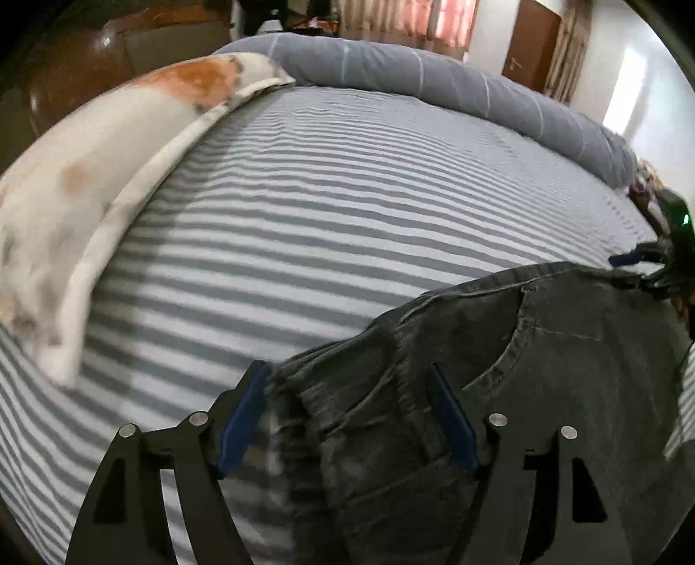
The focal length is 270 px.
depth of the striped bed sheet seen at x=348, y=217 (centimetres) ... 18.2
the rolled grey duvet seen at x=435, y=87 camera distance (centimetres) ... 47.5
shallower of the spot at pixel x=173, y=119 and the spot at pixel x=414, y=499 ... spot at pixel x=414, y=499
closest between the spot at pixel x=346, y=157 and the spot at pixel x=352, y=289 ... spot at pixel x=352, y=289
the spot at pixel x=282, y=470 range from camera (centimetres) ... 8.8
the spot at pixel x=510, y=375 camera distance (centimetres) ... 11.9
